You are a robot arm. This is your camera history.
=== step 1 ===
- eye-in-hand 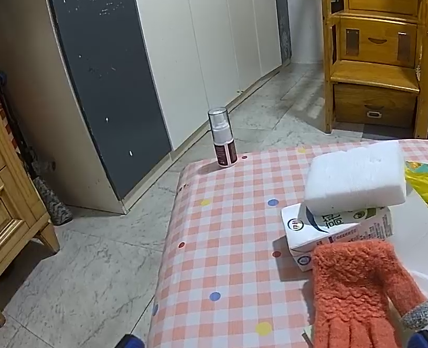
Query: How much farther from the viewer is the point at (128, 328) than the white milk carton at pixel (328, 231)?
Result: 50.9 centimetres
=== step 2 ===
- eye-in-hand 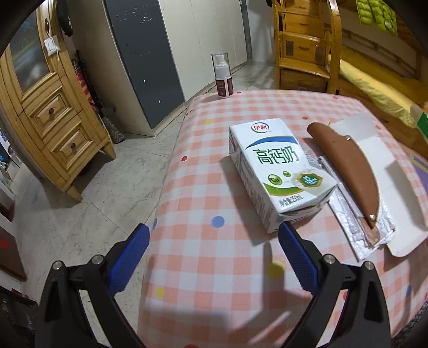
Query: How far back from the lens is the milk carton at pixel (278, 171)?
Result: 12.5 centimetres
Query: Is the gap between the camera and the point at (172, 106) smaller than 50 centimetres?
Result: No
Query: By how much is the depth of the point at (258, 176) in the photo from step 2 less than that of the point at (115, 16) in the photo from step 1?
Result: 93.3 centimetres
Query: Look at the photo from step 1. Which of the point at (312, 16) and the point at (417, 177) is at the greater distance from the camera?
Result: The point at (312, 16)
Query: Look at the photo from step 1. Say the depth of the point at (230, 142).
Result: 51.7 centimetres
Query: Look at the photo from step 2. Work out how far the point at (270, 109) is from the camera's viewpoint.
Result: 25.1 centimetres
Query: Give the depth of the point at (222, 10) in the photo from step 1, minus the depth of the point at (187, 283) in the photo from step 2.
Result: 155.0 centimetres
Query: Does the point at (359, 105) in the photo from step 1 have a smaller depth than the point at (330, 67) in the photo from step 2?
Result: No
